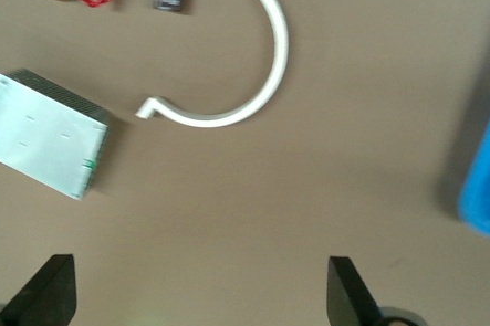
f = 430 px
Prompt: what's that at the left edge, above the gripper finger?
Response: It's a boxy metal-looking case with a pale flat face and a dark perforated side.

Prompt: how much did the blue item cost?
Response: Can't tell its price from the photo.

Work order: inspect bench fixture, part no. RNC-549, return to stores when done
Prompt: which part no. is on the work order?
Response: The part number is RNC-549.

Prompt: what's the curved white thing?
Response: a hook-shaped strip, bent at one end

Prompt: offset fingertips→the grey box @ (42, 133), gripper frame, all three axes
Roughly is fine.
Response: Left by 19 centimetres / up by 2 centimetres / forward by 29 centimetres

